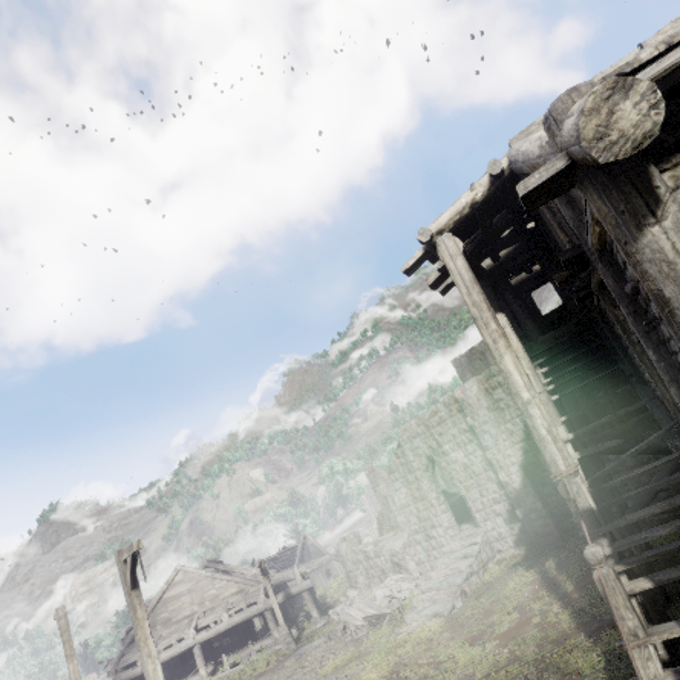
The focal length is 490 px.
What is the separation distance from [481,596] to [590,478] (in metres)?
12.1

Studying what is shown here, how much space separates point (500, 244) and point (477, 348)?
34.1 m

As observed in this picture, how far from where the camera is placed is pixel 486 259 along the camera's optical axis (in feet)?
45.6

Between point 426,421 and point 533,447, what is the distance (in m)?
5.74

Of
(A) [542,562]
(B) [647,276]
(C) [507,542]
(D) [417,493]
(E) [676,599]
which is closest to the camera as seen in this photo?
(B) [647,276]

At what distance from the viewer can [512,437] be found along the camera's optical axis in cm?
2077

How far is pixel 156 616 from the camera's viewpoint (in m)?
31.0

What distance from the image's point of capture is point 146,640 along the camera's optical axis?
35.7ft

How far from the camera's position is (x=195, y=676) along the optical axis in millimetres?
29491

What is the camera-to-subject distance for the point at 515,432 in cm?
2064

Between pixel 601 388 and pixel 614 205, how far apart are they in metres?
9.75

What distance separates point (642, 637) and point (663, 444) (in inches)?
345

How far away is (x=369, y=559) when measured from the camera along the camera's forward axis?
29.1 meters

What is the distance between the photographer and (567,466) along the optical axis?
27.2ft

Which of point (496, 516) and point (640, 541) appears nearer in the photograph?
point (640, 541)

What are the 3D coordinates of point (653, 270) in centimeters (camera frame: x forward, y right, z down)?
(372, 246, -55)

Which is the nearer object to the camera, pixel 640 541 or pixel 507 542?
pixel 640 541

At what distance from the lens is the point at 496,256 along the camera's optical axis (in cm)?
1320

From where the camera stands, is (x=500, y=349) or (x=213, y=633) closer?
(x=500, y=349)

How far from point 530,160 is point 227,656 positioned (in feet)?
102

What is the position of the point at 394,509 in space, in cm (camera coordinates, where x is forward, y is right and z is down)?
(3341, 375, 1147)

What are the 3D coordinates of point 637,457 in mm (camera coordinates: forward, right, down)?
(16645, 10363, 4056)

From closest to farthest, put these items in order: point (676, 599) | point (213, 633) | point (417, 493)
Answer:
1. point (676, 599)
2. point (417, 493)
3. point (213, 633)
